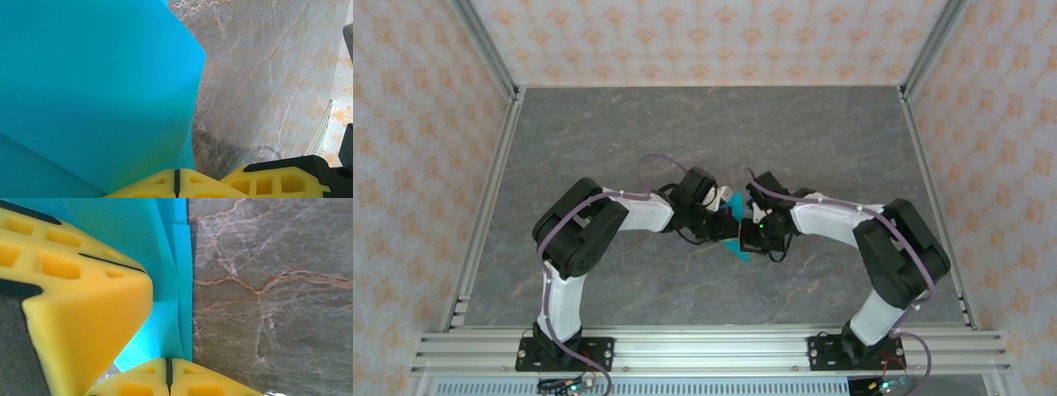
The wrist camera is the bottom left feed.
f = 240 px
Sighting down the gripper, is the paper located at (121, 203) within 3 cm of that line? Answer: no
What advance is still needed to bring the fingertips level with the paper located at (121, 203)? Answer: 5 mm
